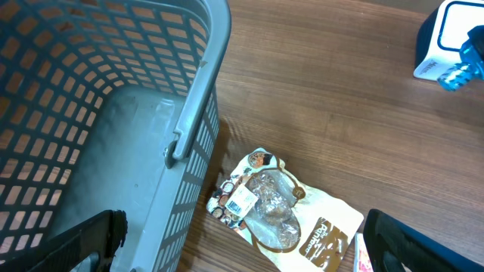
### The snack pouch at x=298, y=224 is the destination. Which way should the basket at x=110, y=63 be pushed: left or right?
Right.

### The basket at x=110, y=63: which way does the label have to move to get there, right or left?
Left.

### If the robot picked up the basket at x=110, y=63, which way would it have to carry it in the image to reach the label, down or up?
Down.

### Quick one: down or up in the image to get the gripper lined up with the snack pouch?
Down.

